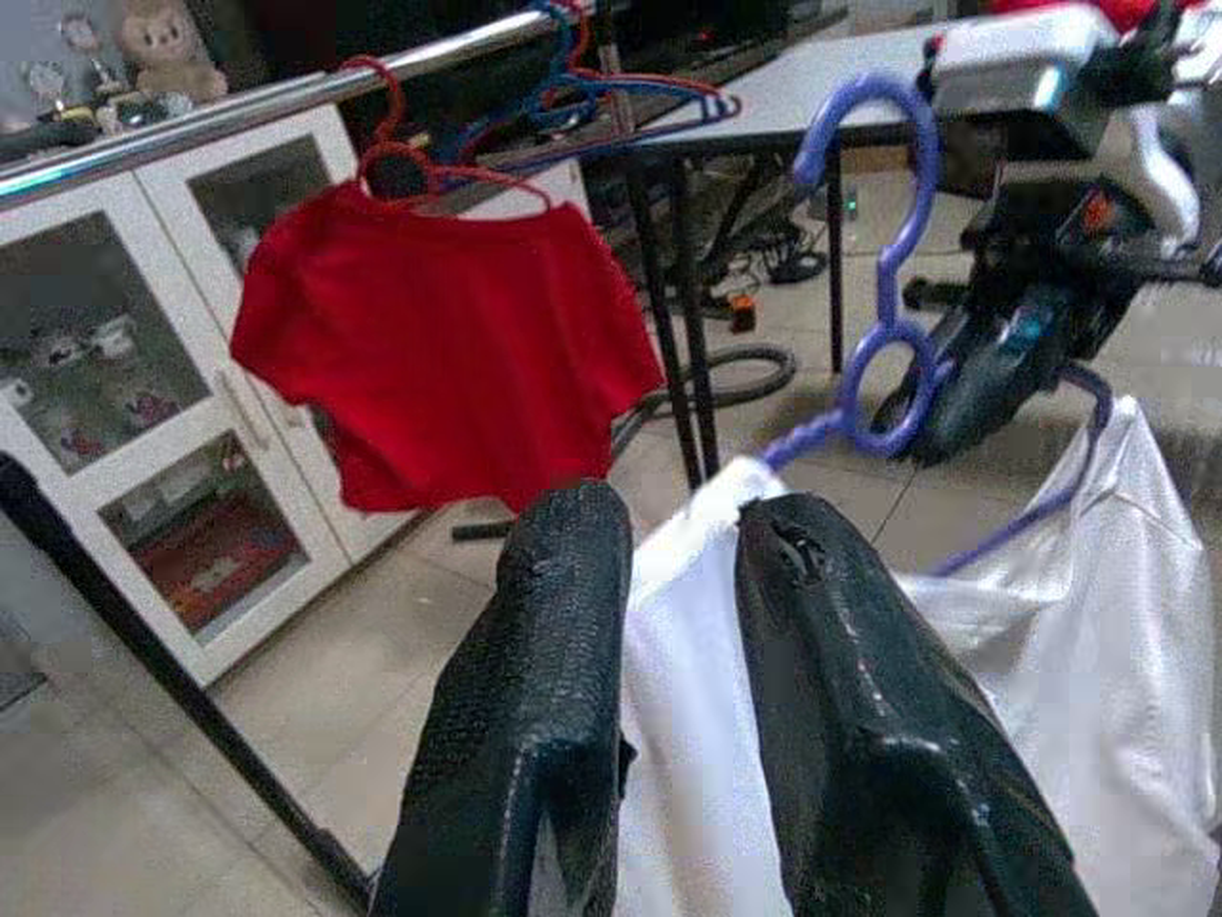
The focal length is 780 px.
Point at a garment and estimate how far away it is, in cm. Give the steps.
Pixel: (472, 352)
Edge pixels: (234, 333), (660, 378)
Size in pixels = √((660 − 234)² + (378 − 333)²) = 428 px
True size ≈ 44.9 cm
Depth = focal length × true size ÷ size in pixels = 780 × 44.9 ÷ 428 = 81.8 cm
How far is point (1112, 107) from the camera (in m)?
0.23
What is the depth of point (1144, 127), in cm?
23.2
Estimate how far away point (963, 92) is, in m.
0.22
